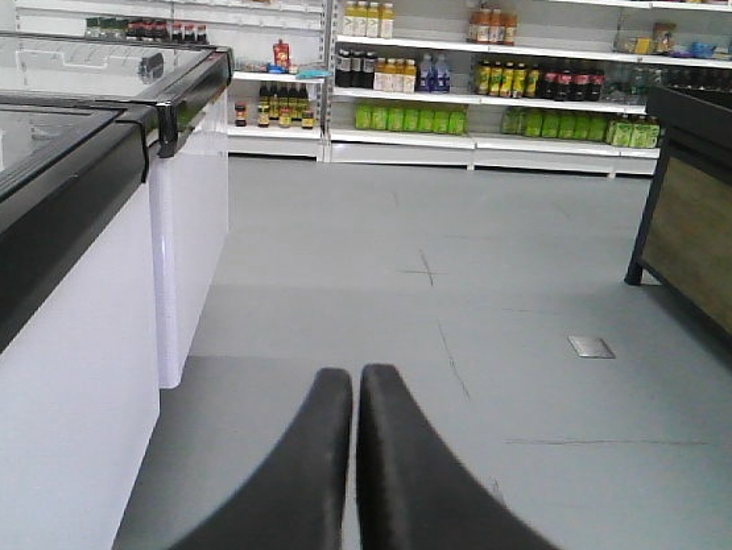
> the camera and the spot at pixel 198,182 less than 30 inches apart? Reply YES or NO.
NO
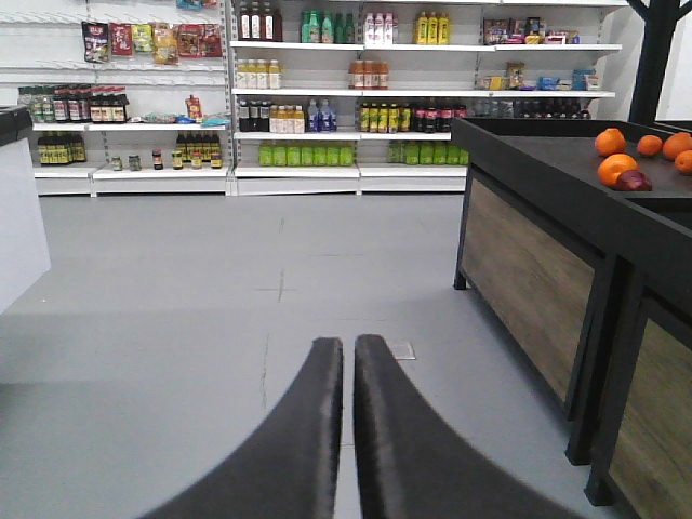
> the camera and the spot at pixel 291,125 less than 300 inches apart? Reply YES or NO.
YES
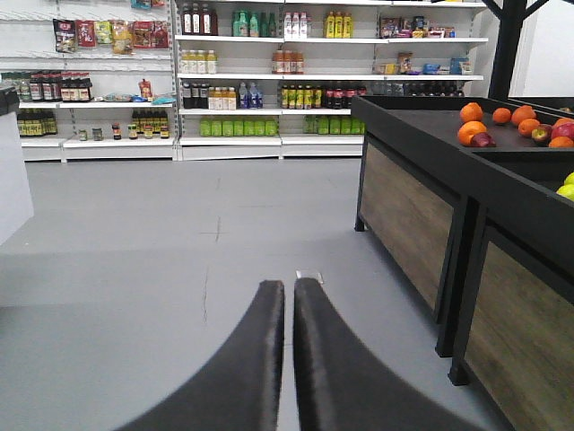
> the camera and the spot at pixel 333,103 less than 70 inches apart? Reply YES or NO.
NO
